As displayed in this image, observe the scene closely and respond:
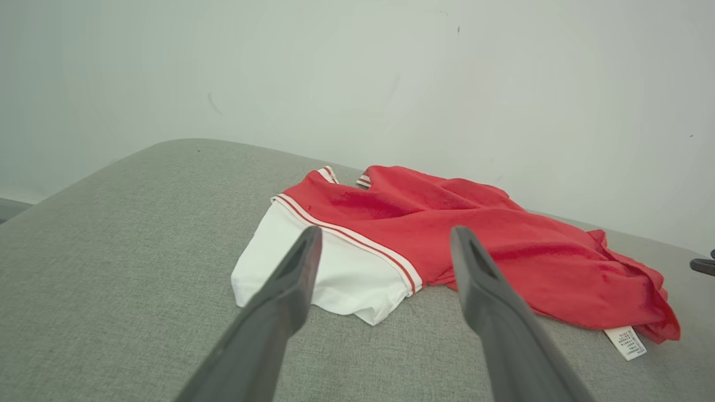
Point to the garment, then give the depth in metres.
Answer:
(540, 251), 0.309 metres

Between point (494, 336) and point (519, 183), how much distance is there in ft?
2.201

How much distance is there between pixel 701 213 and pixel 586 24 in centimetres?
55.5

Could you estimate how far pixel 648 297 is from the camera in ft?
0.918

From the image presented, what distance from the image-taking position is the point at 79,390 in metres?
0.179

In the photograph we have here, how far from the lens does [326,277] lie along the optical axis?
0.243 meters

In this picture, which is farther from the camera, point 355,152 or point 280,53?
point 355,152

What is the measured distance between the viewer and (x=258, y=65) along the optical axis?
0.567 m

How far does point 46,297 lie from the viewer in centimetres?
21.9

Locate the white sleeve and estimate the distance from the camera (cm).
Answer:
(329, 273), 24.5 cm

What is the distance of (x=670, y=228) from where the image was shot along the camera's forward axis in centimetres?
70.4

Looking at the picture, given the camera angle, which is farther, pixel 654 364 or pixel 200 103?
pixel 200 103

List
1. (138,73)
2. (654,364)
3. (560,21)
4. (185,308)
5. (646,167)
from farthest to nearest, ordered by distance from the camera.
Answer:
(646,167), (138,73), (560,21), (654,364), (185,308)

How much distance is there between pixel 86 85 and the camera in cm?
58.6

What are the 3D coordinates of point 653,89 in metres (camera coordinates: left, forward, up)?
(-0.562, 0.565, 0.213)

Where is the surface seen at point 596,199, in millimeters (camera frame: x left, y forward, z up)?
(-524, 673, 3)

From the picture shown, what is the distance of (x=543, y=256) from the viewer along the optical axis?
305 mm

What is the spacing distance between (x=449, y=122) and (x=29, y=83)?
0.753 meters

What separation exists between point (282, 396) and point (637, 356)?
0.297 meters
